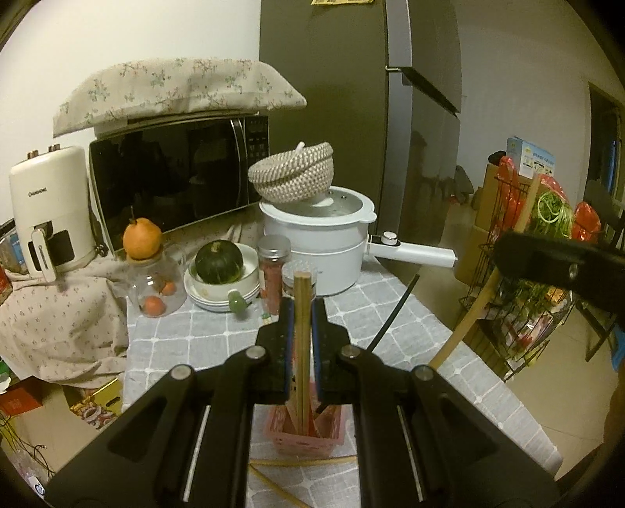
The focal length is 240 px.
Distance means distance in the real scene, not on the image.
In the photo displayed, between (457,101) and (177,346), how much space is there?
4.442ft

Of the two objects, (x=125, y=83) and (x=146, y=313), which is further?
(x=146, y=313)

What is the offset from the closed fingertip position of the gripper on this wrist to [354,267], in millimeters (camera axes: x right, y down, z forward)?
(107, 10, 351)

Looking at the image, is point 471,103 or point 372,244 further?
point 471,103

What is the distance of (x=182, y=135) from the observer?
0.422m

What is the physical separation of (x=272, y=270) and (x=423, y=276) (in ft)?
3.085

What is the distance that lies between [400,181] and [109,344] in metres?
0.856

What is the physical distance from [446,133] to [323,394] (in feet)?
3.394

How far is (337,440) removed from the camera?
0.162 metres

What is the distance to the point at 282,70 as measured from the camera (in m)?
0.687

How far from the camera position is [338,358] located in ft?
0.246

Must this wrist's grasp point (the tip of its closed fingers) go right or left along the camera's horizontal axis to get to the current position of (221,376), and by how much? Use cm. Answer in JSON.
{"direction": "left", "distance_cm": 2.5}

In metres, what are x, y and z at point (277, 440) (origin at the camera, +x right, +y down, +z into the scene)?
(-0.026, 0.200, 0.185)

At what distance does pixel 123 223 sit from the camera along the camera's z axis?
393 millimetres

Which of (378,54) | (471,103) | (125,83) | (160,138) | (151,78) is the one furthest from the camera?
(471,103)

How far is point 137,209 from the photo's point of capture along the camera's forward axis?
1.343 feet

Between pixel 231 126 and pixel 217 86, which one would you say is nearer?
pixel 217 86

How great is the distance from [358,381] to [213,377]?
0.047 meters

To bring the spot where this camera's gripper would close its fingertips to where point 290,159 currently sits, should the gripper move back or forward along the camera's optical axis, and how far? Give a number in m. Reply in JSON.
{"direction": "forward", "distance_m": 0.257}

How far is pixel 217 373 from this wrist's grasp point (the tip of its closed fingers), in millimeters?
69

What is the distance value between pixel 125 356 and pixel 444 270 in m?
1.391

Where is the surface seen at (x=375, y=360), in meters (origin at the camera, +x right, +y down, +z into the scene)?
(0.025, 0.039, 0.073)

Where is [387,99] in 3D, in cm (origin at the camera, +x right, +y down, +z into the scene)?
(21.3, -36.5, 49.5)

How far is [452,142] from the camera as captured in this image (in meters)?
0.867

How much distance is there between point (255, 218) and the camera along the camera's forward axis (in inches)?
27.17

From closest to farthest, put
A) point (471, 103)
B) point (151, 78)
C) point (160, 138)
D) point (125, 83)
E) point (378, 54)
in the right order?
1. point (125, 83)
2. point (151, 78)
3. point (160, 138)
4. point (378, 54)
5. point (471, 103)

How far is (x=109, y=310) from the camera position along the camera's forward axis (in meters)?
0.405
